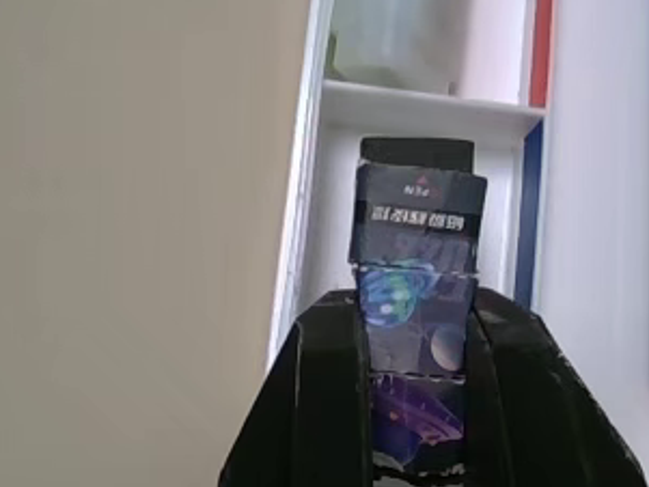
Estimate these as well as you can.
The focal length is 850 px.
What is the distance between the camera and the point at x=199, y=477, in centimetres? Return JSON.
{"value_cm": 13.2}
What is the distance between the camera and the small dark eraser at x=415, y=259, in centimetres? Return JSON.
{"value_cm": 10.9}
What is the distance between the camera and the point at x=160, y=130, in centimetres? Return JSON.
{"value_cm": 14.4}
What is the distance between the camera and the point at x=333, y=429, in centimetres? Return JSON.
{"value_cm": 8.7}
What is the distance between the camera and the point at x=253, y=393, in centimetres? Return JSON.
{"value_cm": 13.6}
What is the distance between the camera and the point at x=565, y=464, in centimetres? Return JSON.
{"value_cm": 8.2}
